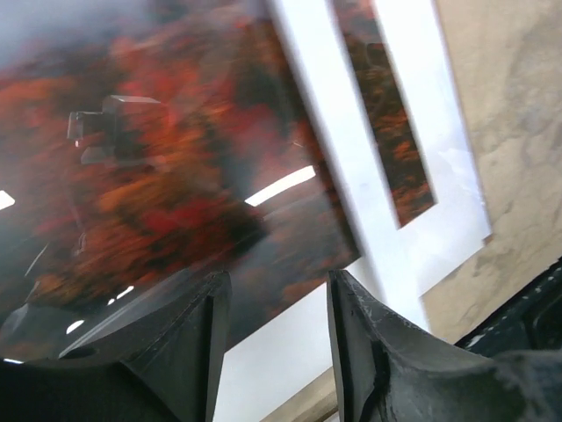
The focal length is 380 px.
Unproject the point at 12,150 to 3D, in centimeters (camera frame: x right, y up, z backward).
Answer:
(-9.9, 2.2, -14.4)

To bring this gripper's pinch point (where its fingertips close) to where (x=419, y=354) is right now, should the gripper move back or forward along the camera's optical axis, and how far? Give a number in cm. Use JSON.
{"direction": "back", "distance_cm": 7.7}

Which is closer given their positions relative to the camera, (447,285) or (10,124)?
(10,124)

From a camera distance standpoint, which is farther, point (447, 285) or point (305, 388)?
point (447, 285)

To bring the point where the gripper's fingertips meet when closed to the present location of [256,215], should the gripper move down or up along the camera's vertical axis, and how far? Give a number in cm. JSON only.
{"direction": "up", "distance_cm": 2.4}

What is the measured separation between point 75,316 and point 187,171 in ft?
0.26

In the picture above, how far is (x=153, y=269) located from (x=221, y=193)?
46mm

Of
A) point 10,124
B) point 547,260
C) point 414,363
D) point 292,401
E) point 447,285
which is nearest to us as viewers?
point 414,363

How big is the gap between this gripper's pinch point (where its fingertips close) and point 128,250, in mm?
69

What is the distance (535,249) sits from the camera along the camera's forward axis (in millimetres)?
272

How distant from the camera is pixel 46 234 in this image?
154 mm

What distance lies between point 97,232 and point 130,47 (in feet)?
0.25

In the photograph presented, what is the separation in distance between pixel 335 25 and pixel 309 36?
0.01m

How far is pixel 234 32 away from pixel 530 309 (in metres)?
0.28

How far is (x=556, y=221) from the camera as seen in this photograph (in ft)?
0.90

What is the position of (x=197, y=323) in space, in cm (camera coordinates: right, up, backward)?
(-2.2, -2.9, -9.9)

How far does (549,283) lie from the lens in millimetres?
280

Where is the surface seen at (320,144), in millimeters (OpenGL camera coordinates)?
(20, 33, -188)

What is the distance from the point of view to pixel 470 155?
22.6 cm

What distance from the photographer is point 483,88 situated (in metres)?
0.22

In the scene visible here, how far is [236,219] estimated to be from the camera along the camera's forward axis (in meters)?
0.18

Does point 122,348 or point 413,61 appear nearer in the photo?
point 122,348

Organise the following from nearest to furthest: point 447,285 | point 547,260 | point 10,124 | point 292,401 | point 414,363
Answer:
point 414,363 < point 10,124 < point 292,401 < point 447,285 < point 547,260

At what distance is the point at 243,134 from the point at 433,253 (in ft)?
0.47

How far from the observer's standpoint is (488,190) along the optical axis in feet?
0.79

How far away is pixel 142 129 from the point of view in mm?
159

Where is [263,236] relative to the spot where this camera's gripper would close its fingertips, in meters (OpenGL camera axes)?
(-0.008, 0.014, -0.041)
